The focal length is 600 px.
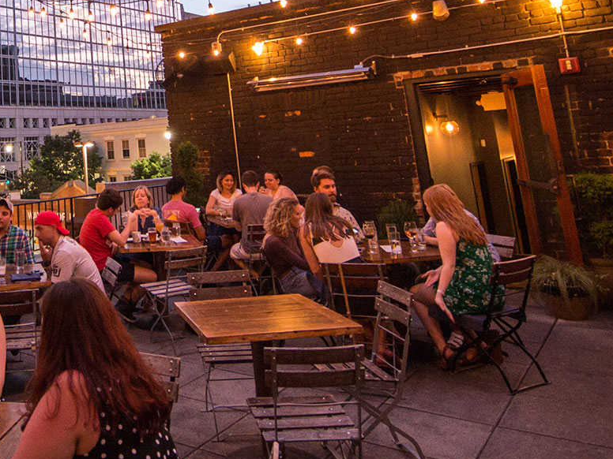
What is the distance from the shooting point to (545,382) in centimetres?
589

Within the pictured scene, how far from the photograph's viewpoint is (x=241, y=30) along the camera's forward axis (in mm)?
11010

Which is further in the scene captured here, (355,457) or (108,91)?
(108,91)

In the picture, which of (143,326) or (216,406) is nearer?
(216,406)

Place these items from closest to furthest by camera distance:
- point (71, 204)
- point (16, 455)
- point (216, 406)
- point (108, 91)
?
point (16, 455), point (216, 406), point (71, 204), point (108, 91)

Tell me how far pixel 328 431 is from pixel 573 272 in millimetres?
5479

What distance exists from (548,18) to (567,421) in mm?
6509

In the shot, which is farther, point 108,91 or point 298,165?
point 108,91

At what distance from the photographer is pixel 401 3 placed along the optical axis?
408 inches

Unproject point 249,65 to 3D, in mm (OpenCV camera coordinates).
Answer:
(-1241, -2963, 11025)

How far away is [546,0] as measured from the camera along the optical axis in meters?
9.90

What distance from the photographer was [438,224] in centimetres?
574

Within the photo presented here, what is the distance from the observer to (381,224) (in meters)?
10.1

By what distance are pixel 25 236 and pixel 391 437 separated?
4100mm

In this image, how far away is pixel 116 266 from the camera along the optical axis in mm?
6833

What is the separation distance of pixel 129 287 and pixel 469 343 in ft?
11.8

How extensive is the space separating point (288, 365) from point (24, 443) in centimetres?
190

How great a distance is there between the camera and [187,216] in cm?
864

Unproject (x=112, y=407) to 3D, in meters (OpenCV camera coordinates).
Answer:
(-0.62, 0.56, 1.79)

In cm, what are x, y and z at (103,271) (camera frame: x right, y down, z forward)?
(-241, 51, 665)

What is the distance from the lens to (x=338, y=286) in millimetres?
6670

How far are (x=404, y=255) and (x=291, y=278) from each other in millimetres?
1059

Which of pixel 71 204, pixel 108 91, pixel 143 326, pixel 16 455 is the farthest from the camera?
pixel 108 91
